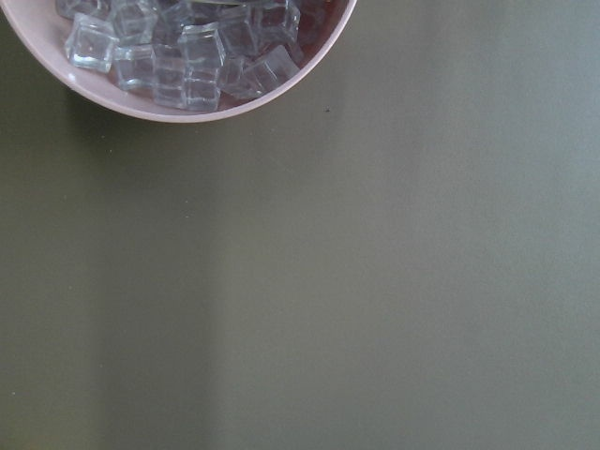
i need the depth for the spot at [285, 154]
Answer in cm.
32.8cm
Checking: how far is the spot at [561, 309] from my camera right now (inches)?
13.5in
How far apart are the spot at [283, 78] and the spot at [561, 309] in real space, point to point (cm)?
28.0cm
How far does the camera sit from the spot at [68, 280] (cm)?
33.1cm
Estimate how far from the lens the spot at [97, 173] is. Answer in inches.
12.8in
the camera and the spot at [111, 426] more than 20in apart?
no
